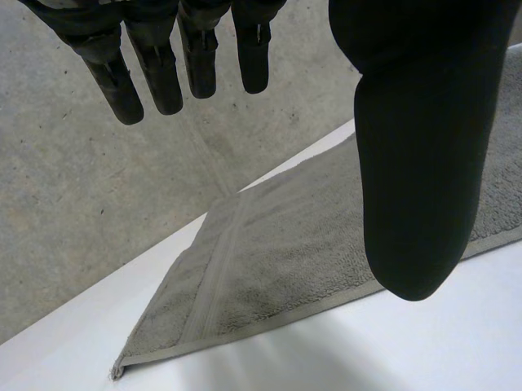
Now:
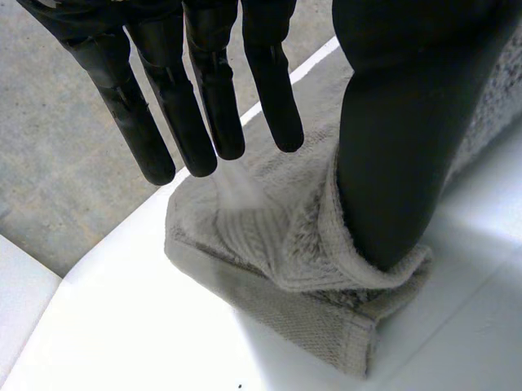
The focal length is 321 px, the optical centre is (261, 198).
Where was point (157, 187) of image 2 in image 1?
[64, 301]
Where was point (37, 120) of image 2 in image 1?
out of view
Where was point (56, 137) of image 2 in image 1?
out of view
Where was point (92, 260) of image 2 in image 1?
out of view
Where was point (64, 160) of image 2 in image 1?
out of view
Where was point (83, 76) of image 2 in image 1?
[6, 177]
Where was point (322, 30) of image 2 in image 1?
[263, 162]
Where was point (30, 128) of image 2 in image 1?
out of view
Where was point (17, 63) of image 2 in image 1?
out of view
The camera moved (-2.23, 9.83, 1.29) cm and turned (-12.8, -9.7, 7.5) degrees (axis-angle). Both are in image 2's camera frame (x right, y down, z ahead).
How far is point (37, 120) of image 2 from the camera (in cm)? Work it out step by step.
In image 1: out of view, so can't triangulate
Depth ≈ 50.2 cm
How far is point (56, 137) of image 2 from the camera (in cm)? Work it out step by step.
In image 1: out of view, so can't triangulate
Depth ≈ 51.5 cm
